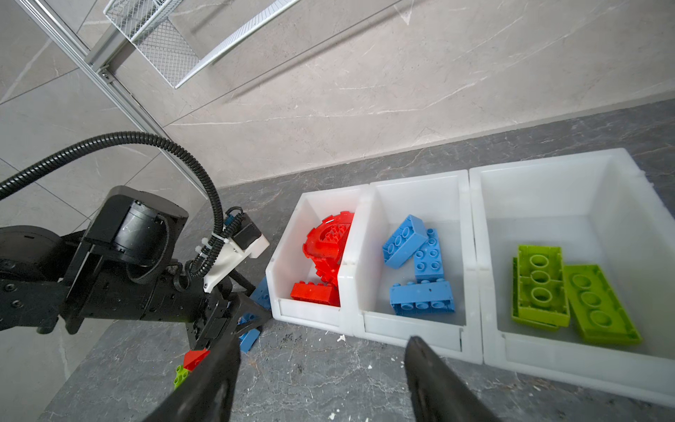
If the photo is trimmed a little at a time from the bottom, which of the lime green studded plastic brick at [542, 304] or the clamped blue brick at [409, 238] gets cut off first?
The lime green studded plastic brick
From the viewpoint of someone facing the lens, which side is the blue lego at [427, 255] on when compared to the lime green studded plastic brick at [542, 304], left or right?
Right
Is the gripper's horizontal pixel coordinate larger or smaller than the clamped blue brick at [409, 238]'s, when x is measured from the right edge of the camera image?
Larger
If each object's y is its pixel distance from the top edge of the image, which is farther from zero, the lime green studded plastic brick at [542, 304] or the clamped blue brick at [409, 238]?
The lime green studded plastic brick
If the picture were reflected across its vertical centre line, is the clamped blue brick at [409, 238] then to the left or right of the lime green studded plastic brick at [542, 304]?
Right
